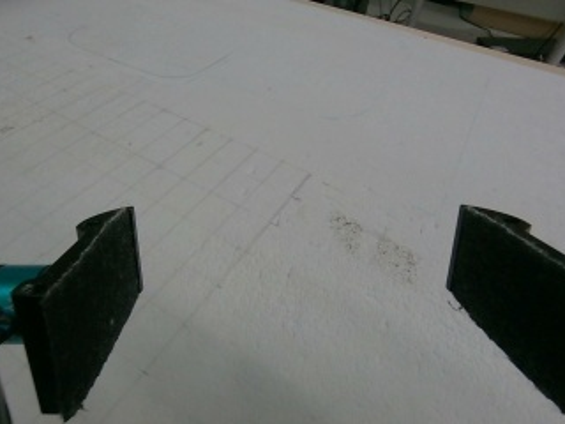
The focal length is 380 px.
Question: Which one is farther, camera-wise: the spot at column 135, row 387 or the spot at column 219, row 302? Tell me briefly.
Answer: The spot at column 219, row 302, by depth.

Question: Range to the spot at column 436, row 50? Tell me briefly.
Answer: 38.1cm, roughly.

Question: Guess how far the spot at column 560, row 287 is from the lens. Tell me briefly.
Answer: Looks like 7.2cm.

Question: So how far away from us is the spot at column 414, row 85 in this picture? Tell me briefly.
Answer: 32.6cm from the camera.

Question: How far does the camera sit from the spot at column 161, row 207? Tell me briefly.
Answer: Roughly 20.1cm.

